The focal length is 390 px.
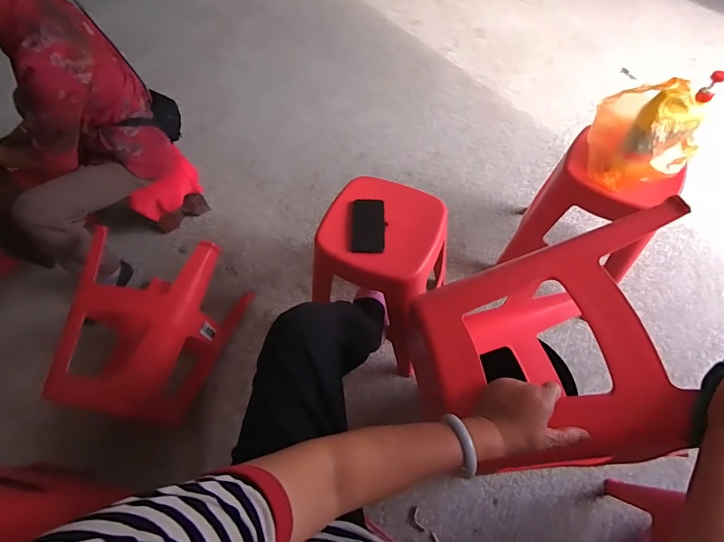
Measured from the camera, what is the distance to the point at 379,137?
5.834ft

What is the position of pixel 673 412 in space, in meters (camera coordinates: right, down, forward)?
(0.429, 0.194, 0.531)

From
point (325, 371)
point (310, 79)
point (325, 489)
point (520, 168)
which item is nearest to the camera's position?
point (325, 489)

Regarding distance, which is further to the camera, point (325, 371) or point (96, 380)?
point (96, 380)

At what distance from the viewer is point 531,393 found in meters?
0.500

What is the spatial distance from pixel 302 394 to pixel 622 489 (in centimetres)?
97.0

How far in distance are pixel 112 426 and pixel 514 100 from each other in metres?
2.156

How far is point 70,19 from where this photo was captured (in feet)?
3.409

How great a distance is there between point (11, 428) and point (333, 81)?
1964mm

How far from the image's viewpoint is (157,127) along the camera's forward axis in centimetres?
125.7

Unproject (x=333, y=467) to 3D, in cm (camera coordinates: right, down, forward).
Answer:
(-2.9, 19.6, 38.6)

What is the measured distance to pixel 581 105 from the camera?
1.863 meters

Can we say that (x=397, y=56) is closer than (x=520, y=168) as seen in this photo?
No

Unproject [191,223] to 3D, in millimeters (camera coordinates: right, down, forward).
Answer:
(-697, -194, 1581)

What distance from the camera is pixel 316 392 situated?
55.6 cm

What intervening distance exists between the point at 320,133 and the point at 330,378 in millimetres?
1452

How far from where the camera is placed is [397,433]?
17.17 inches

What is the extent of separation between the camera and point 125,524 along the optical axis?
22.4cm

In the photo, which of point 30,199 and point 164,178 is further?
point 164,178

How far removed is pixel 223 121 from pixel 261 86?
284 mm

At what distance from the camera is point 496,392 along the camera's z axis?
1.689 feet

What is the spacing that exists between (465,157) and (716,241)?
1.003m

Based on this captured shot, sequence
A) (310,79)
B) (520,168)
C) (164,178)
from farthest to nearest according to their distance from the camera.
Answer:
(310,79) → (520,168) → (164,178)
